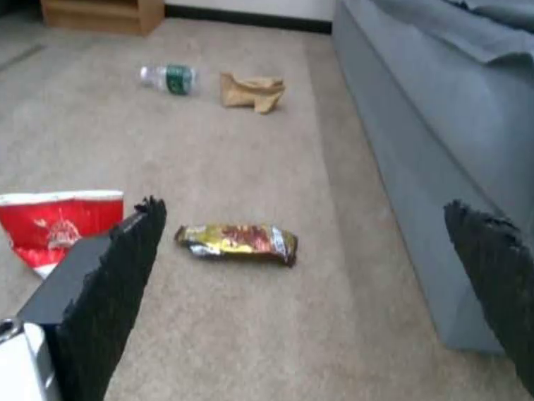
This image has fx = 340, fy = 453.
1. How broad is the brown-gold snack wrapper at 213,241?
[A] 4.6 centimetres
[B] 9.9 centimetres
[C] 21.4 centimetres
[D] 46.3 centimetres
A
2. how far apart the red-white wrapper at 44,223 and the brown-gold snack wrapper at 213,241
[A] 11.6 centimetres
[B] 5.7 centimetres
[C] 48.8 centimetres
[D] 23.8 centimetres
D
